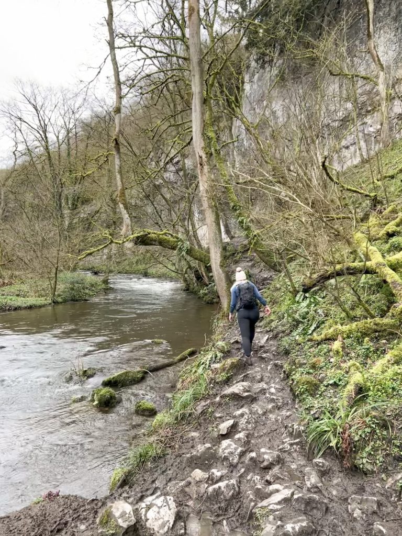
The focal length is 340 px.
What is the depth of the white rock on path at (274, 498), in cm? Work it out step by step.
Endpoints: (256, 508), (294, 489)
True span ≈ 37.3 cm
Span in the image = √((294 − 256)² + (508 − 489)²) = 42 px
Distance from the camera = focal length × true span / span in the image = 340 × 37.3 / 42 = 302.0 cm
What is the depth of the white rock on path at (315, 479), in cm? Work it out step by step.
Endpoints: (307, 467), (317, 491)
True span ≈ 23.4 cm
Span in the image = √((317 − 307)² + (491 − 467)²) = 26 px
Distance from the camera = focal length × true span / span in the image = 340 × 23.4 / 26 = 306.0 cm
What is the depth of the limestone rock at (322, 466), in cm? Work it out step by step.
Endpoints: (313, 459), (329, 470)
True span ≈ 19.0 cm
Span in the image = √((329 − 313)² + (470 − 459)²) = 19 px
Distance from the camera = focal length × true span / span in the image = 340 × 19.0 / 19 = 340.0 cm
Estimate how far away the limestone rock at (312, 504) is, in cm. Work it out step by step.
Endpoints: (292, 497), (327, 510)
True span ≈ 31.0 cm
Span in the image = √((327 − 292)² + (510 − 497)²) = 37 px
Distance from the camera = focal length × true span / span in the image = 340 × 31.0 / 37 = 284.9 cm
